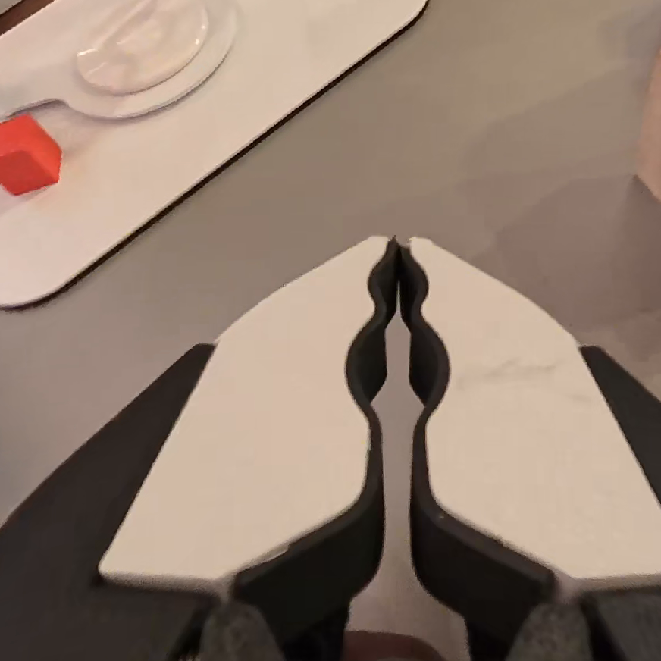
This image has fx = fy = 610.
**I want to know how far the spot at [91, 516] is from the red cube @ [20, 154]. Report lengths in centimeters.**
21.2 cm

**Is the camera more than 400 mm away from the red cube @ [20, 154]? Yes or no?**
no

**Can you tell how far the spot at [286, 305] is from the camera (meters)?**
0.105 m

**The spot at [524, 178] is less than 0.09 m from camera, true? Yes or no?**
no

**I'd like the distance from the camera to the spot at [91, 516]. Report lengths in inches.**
2.9 in

